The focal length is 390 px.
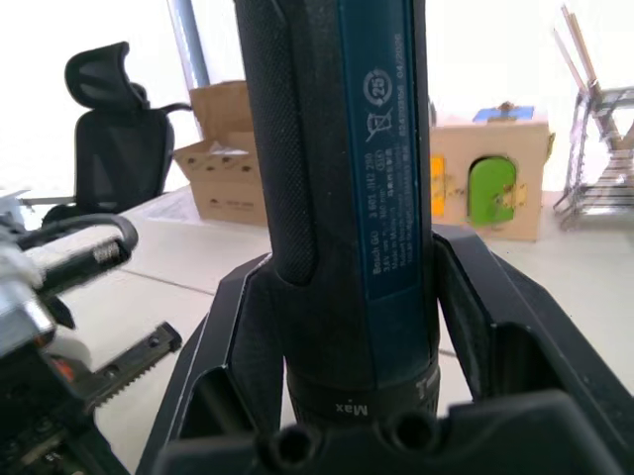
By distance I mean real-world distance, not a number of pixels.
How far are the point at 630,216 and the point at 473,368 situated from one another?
0.451 m

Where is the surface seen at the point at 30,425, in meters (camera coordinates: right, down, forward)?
(-0.095, 0.062, 0.125)

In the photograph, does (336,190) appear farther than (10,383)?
No

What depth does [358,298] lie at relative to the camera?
0.245 feet

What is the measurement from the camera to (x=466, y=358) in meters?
0.072

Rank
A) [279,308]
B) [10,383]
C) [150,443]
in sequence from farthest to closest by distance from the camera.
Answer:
[10,383] → [279,308] → [150,443]

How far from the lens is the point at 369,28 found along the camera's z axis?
0.063 meters

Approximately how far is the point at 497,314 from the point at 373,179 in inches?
1.19

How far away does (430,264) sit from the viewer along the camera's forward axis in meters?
0.080

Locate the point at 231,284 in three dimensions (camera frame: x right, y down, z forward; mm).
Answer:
(-19, 10, 84)

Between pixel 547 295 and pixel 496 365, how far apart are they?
1.5 cm

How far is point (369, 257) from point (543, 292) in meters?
0.030

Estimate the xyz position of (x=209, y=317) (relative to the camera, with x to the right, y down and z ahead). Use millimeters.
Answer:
(-21, 16, 74)

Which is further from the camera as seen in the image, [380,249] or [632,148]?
[632,148]

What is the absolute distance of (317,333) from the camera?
0.262 feet

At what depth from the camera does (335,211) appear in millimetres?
69

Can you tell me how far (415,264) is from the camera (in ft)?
0.251

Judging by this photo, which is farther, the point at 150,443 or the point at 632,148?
the point at 632,148

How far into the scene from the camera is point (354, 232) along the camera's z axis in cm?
7.0

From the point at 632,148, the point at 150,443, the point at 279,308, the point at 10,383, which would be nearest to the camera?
the point at 150,443

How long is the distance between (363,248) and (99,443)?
0.135 m

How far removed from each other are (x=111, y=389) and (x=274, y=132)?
0.147 meters

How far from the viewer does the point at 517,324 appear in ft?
0.198
